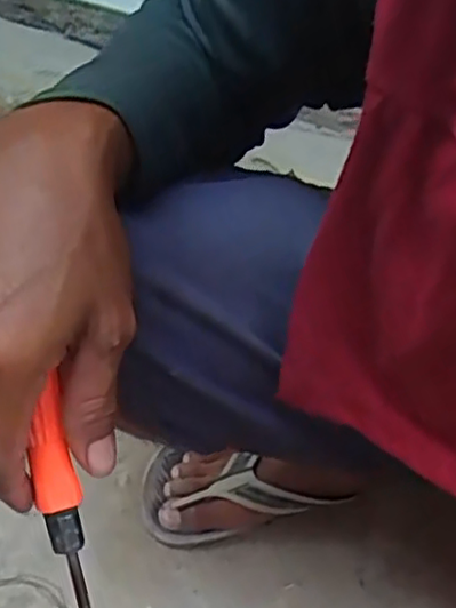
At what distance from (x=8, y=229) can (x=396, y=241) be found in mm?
159

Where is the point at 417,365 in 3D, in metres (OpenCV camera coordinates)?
(0.087, 0.029, 0.352)

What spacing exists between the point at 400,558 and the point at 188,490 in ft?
0.66

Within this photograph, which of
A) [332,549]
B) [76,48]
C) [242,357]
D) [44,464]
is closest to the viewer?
[44,464]

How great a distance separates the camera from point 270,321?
15.34 inches

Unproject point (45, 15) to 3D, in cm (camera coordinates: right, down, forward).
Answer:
(-23.2, -36.2, 95.6)

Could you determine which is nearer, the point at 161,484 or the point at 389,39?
the point at 389,39

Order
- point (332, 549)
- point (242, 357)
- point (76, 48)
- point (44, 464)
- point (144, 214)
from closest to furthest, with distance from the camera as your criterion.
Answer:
point (44, 464), point (144, 214), point (242, 357), point (332, 549), point (76, 48)

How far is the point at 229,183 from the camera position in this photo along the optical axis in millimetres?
407

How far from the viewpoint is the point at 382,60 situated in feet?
0.94

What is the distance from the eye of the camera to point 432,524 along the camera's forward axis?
71.0 centimetres

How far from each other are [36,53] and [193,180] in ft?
2.26

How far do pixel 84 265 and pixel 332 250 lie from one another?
116 mm

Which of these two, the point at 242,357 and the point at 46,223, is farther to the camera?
the point at 242,357

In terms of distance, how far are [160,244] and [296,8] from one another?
117 mm

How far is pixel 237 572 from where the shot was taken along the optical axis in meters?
0.65

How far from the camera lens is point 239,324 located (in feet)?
1.24

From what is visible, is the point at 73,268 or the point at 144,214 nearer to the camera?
the point at 73,268

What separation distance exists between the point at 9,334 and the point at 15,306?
0.034 feet

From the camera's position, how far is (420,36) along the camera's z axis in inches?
10.85

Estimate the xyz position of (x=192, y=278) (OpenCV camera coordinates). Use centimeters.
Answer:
(-1.7, -1.2, 36.2)

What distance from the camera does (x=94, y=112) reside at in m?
0.31

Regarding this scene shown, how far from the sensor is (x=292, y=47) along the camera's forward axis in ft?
1.17
